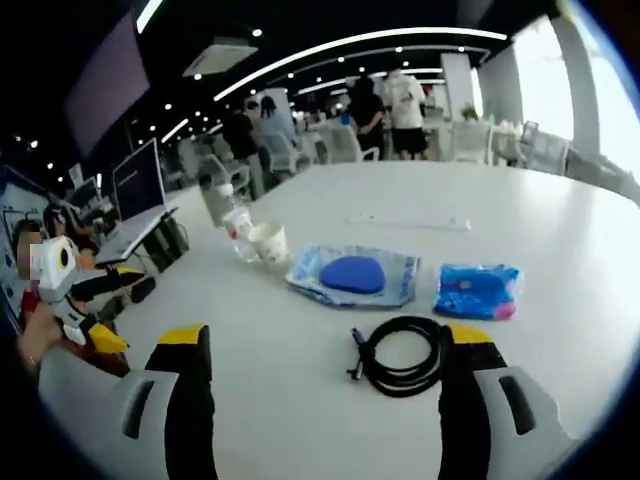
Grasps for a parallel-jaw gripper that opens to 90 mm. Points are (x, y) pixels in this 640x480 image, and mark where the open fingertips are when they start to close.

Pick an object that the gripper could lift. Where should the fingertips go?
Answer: [[248, 252], [291, 235]]

